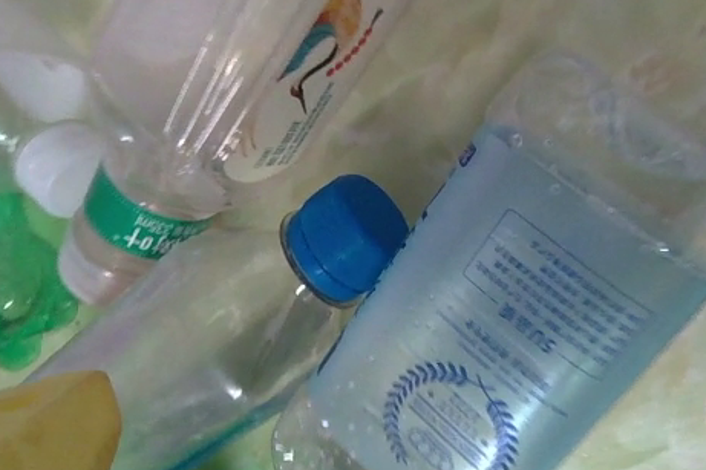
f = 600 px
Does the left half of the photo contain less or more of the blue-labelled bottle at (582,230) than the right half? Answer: less
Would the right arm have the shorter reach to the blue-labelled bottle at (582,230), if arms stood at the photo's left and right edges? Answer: yes
